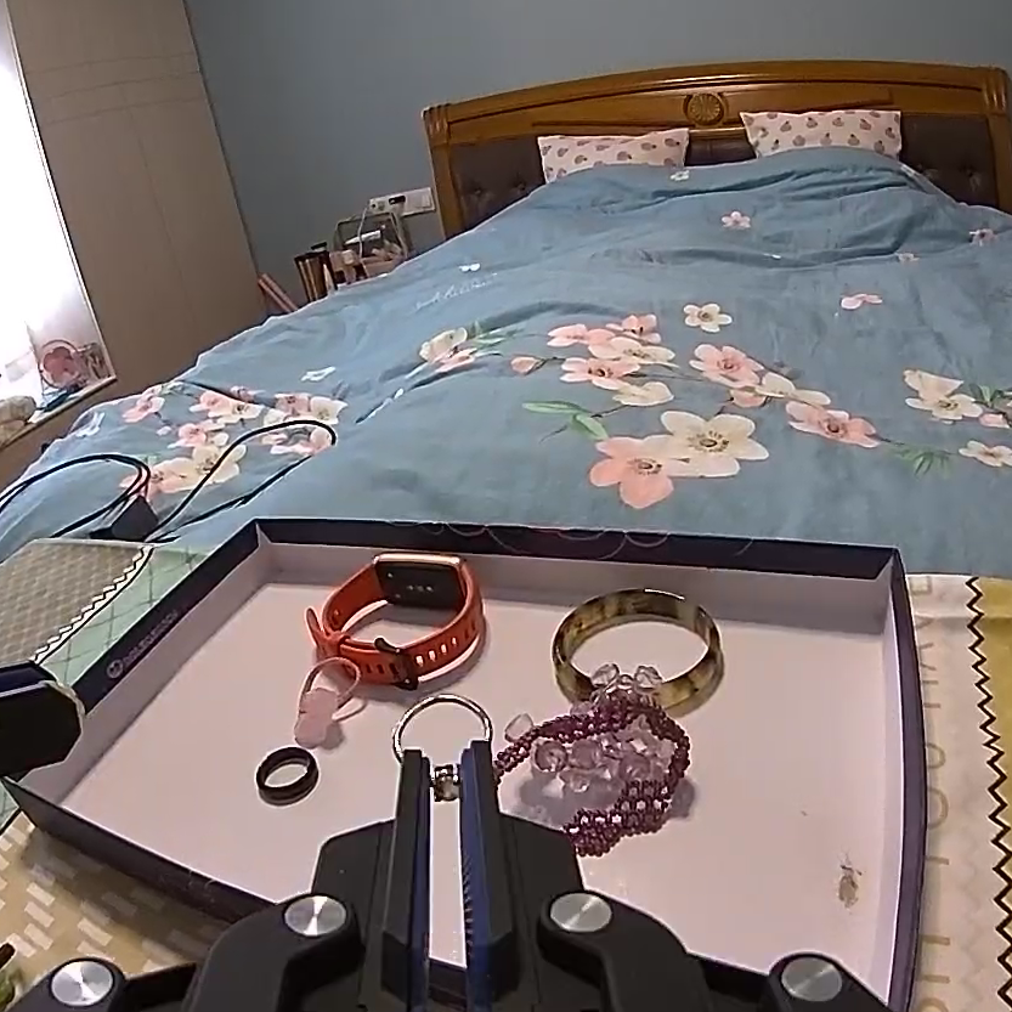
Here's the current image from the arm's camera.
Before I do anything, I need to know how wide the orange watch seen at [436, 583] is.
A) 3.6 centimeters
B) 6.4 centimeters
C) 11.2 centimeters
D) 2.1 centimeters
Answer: B) 6.4 centimeters
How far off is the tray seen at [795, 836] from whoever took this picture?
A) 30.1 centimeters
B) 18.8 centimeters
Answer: B) 18.8 centimeters
